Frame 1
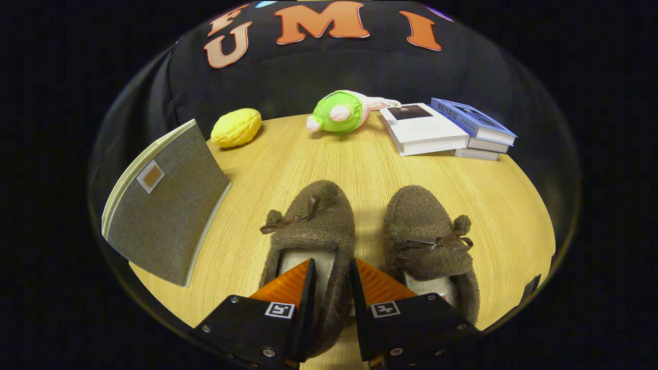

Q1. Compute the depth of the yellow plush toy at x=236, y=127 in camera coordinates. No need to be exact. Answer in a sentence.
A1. The yellow plush toy at x=236, y=127 sits 39 centimeters from the camera.

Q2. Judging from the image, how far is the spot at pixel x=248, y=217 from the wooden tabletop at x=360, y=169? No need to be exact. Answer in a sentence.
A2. Going straight from the spot at pixel x=248, y=217 to the wooden tabletop at x=360, y=169 covers 22 centimeters.

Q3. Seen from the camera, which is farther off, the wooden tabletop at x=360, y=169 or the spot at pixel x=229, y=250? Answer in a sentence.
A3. Of the wooden tabletop at x=360, y=169 and the spot at pixel x=229, y=250, the more distant from the viewpoint is the wooden tabletop at x=360, y=169.

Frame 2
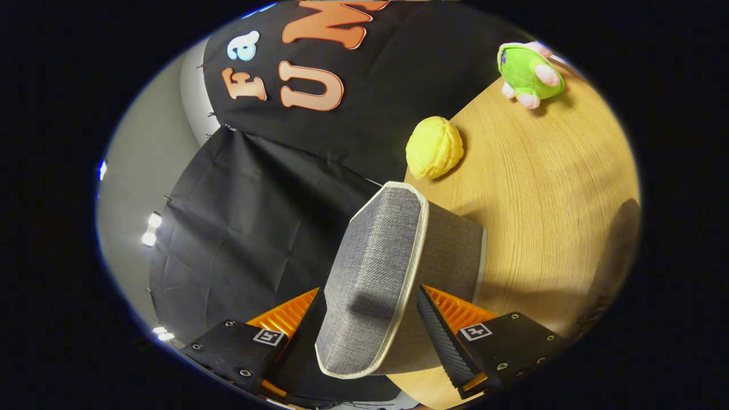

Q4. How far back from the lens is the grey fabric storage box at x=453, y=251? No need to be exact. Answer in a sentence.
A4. From the look of it, the grey fabric storage box at x=453, y=251 is 20 centimeters from the camera.

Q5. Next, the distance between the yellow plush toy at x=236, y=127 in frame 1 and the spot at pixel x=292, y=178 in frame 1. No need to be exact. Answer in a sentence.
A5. The straight-line distance between the yellow plush toy at x=236, y=127 in frame 1 and the spot at pixel x=292, y=178 in frame 1 is 27 centimeters.

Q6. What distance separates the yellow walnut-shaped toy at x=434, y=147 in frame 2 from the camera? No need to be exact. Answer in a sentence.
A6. Seen from the camera, the yellow walnut-shaped toy at x=434, y=147 in frame 2 lies at a depth of 35 centimeters.

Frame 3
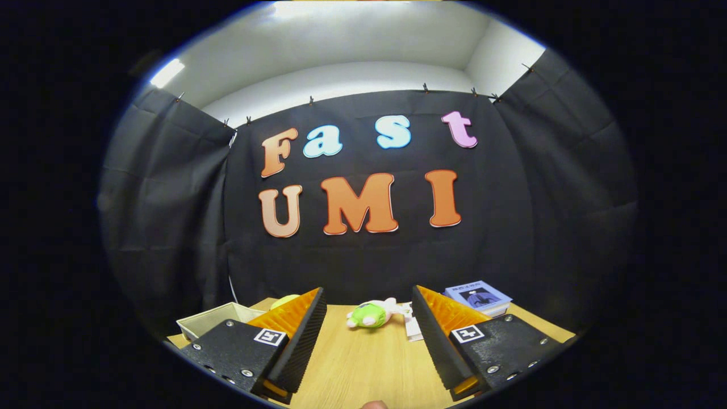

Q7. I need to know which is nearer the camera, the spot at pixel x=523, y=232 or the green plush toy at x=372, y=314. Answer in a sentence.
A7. In the comparison between the spot at pixel x=523, y=232 and the green plush toy at x=372, y=314, the closer to the camera is the green plush toy at x=372, y=314.

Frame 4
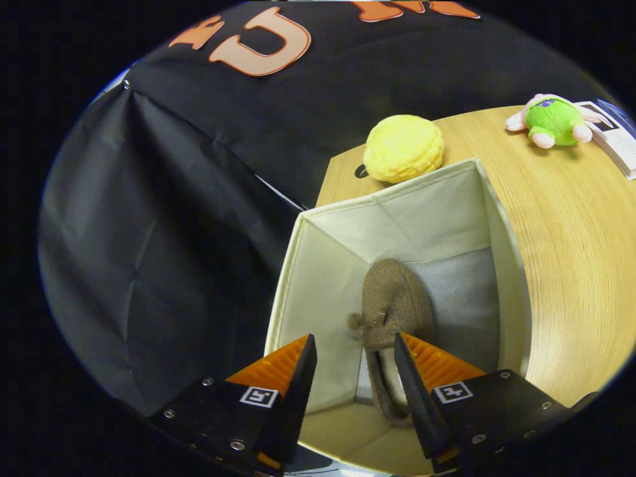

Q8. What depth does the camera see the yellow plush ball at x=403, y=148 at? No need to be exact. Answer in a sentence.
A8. The yellow plush ball at x=403, y=148 sits 29 centimeters from the camera.

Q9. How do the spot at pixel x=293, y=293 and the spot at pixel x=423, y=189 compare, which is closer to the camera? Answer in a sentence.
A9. In this photo, of the spot at pixel x=293, y=293 and the spot at pixel x=423, y=189, the one closer to the camera is the spot at pixel x=423, y=189.

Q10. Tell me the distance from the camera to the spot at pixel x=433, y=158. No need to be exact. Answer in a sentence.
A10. The spot at pixel x=433, y=158 lies at roughly 29 centimeters from the camera.

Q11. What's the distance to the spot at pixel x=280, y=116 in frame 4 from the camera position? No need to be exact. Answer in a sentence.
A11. Along the camera's viewing axis, the spot at pixel x=280, y=116 in frame 4 is 60 centimeters out.

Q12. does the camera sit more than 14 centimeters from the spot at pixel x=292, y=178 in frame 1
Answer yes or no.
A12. yes

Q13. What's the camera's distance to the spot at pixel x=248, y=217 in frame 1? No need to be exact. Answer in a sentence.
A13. Relative to the camera, the spot at pixel x=248, y=217 in frame 1 sits at a depth of 25 centimeters.

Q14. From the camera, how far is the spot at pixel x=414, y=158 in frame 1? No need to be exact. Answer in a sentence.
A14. The range from the camera to the spot at pixel x=414, y=158 in frame 1 is 32 centimeters.

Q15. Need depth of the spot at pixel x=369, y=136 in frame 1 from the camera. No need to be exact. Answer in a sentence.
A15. Relative to the camera, the spot at pixel x=369, y=136 in frame 1 sits at a depth of 40 centimeters.

